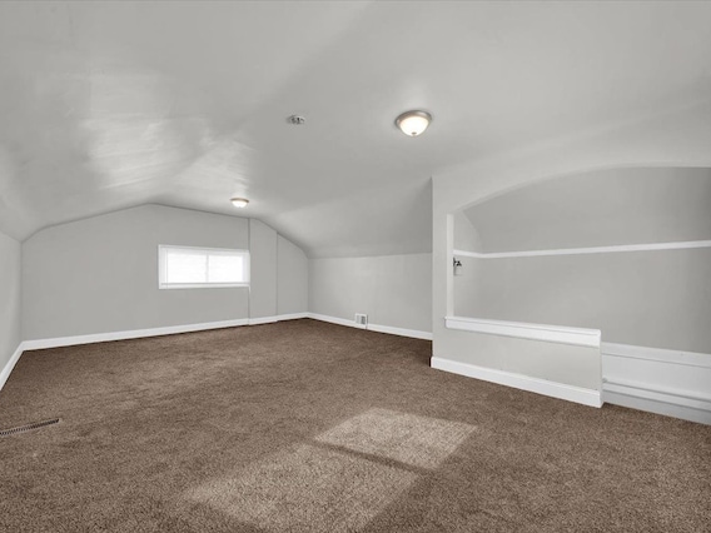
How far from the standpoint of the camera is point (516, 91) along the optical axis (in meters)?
2.34

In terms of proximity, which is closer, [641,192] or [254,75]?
[254,75]

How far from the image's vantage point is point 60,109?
6.03ft

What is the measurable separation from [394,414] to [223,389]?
1.82 metres

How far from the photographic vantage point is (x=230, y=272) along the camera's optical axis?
7543 millimetres

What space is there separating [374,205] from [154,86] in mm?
3654

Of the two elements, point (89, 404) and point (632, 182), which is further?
point (632, 182)

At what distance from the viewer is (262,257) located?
784 cm

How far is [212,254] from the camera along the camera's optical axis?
7.25 meters

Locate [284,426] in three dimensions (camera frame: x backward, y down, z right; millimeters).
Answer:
(-2562, 1239, -542)

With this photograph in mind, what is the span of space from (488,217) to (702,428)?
341 centimetres

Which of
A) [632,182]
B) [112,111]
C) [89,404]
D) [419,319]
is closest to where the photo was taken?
[112,111]

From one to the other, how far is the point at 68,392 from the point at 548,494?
4226mm

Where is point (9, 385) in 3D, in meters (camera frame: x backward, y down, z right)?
(-3.55, 1.24, -3.58)

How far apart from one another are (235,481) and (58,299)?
552cm

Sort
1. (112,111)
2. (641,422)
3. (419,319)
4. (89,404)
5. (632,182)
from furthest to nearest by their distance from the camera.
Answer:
(419,319)
(632,182)
(89,404)
(641,422)
(112,111)

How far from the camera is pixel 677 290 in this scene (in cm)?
383

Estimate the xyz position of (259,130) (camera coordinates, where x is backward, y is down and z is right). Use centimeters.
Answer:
(-299, -123, -86)

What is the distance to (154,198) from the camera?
577 cm

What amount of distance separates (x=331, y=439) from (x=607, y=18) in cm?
301

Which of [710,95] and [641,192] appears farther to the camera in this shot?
[641,192]

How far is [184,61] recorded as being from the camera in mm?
1799

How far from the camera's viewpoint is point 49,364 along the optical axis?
438 cm
